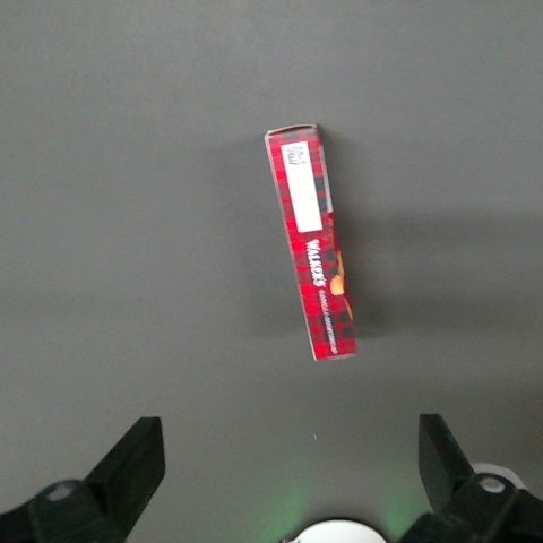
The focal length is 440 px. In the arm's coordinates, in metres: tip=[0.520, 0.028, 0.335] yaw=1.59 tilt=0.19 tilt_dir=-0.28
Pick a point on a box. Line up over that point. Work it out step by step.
Box: pixel (292, 146)
Going straight down, the gripper lands at: (319, 248)
Offset right in the image ≈ -0.020 m
Offset up in the image ≈ 0.084 m
Image right, in the arm's axes = (cos(yaw), sin(yaw)) = (cos(1.59), sin(1.59)) = (-0.019, 1.000)
Image up, in the arm's axes = (-sin(yaw), cos(yaw)) = (-1.000, -0.019)
Move = offset right * image right + offset up * image up = -0.020 * (-0.019, 1.000) + 0.084 * (-1.000, -0.019) = (-0.084, -0.022) m
New position = tip + move = (0.520, 0.028) + (-0.084, -0.022) = (0.436, 0.006) m
Length of the move = sqrt((-0.084)^2 + (-0.022)^2) = 0.087 m
Lined up to begin with (within 0.02 m)? 0.087 >= 0.02, so no
